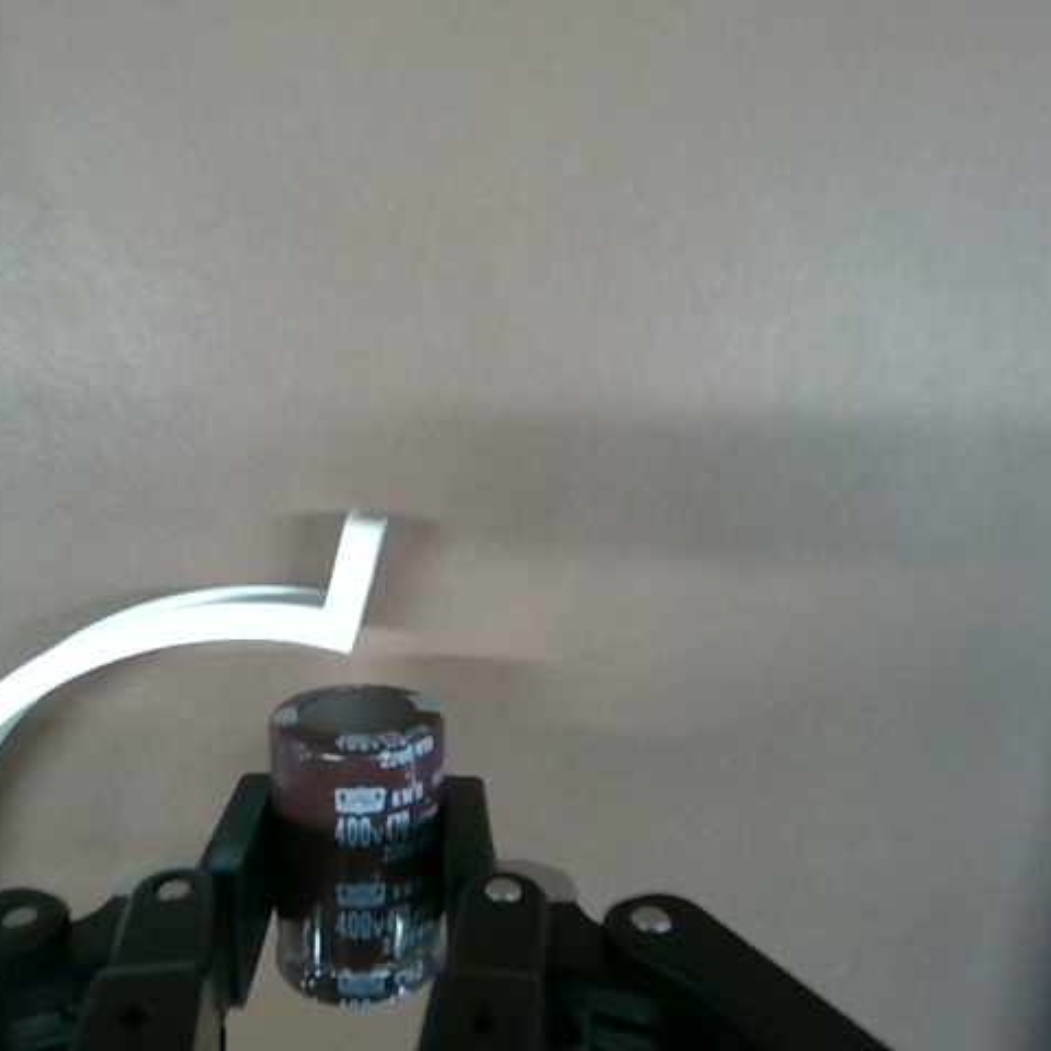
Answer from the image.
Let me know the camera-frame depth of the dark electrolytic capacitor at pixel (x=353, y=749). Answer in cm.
~13.1 cm
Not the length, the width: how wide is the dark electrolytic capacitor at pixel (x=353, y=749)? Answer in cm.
~2.5 cm
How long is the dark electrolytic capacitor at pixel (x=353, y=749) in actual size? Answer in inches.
~2.0 in
